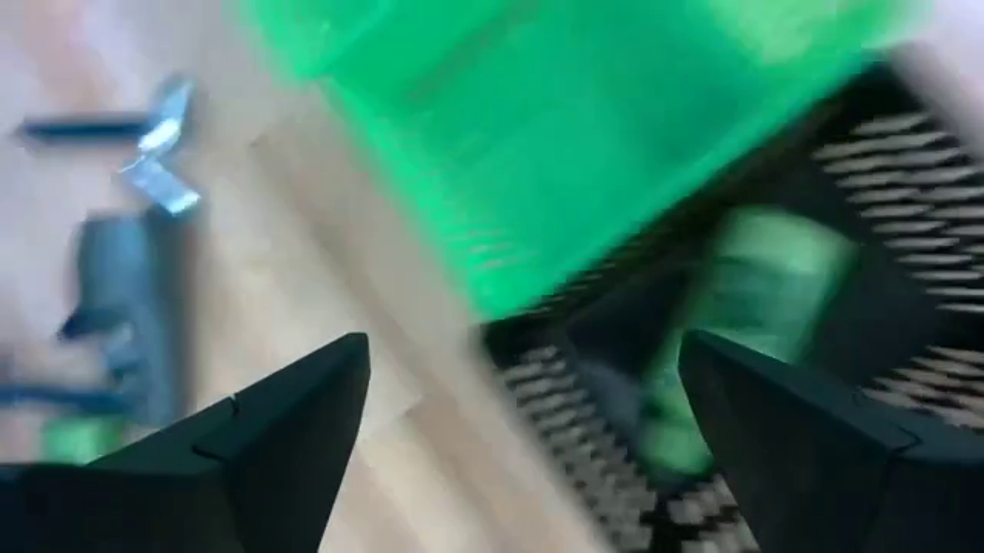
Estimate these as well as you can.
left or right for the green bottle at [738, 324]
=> right
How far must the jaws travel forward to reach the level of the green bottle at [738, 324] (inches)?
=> around 2.4 in
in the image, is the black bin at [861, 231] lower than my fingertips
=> no
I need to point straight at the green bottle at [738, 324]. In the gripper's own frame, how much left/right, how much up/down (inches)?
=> 3.0 in to the right and 0.8 in down
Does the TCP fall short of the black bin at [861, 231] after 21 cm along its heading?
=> no
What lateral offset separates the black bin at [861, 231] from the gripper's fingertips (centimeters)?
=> 12.9 cm to the right
